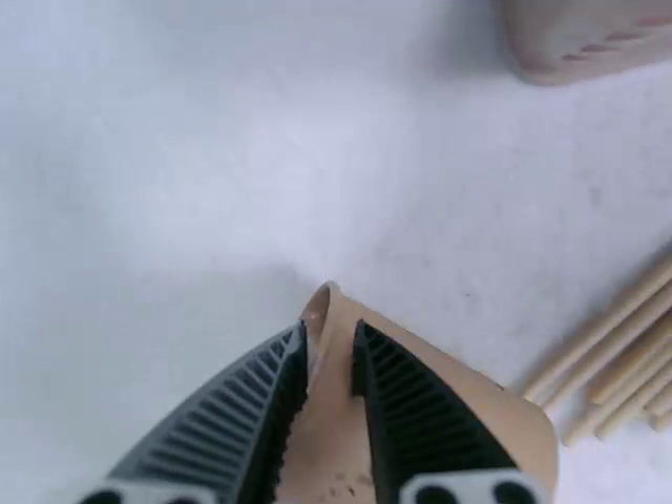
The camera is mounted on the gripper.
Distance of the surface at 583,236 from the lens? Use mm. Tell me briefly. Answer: About 168 mm from the camera.
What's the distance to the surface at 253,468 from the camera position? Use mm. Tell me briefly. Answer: 83 mm or so.
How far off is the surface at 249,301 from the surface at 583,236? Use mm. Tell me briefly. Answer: Looks like 130 mm.
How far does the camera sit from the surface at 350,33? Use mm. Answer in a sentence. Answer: That's 167 mm.
